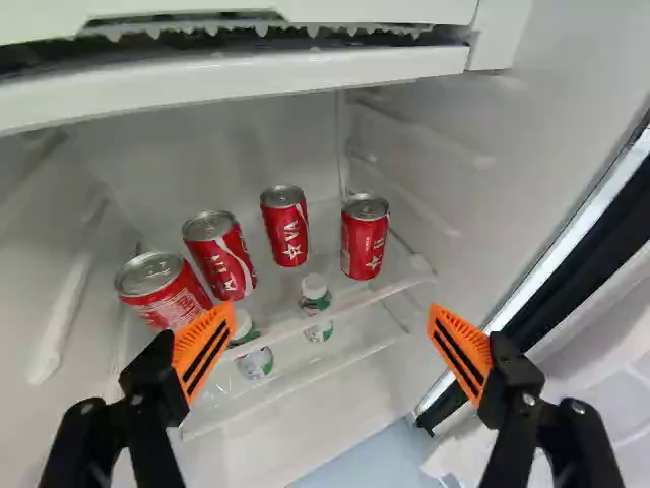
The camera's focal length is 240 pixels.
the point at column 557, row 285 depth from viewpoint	21 centimeters
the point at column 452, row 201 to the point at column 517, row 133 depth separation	8 centimeters
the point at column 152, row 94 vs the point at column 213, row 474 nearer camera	the point at column 152, row 94
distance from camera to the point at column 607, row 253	17 centimeters
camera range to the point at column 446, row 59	16 centimeters
